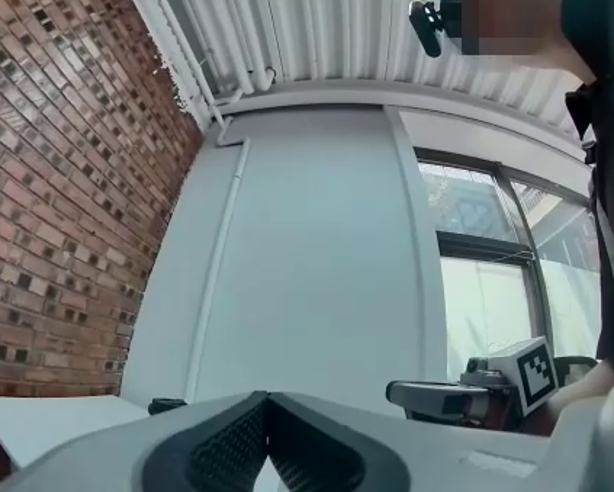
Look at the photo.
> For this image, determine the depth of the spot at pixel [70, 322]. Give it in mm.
Maybe 472 mm.
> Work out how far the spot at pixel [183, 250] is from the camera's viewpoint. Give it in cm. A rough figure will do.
About 100 cm from the camera.
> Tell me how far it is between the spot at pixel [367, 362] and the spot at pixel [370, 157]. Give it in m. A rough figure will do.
1.05 m
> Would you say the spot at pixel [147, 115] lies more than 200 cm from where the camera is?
No
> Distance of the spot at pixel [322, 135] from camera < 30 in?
No
